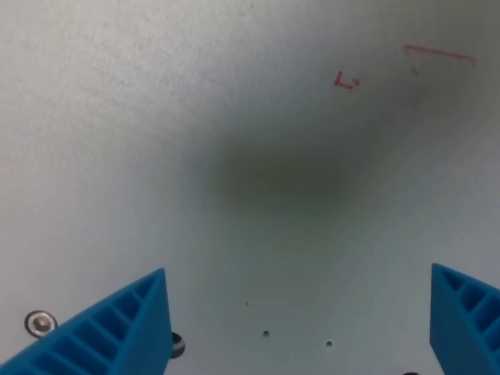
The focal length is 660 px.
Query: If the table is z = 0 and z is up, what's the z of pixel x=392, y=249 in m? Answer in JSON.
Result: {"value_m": 0.000}
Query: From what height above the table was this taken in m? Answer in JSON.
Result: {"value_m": 0.326}
